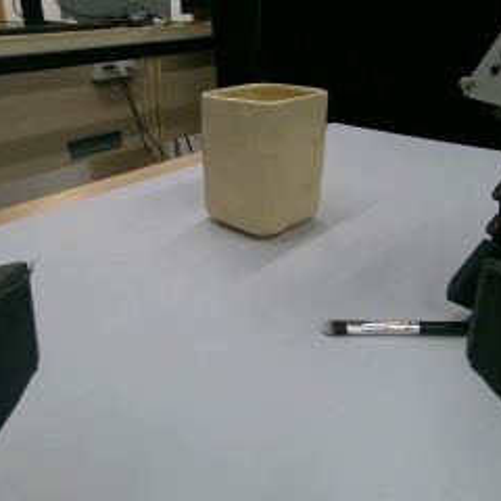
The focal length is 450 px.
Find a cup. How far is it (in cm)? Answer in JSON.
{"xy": [261, 117], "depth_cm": 32.1}
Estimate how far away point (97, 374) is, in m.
0.241
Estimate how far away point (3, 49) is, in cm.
127.5
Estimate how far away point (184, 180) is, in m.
0.512
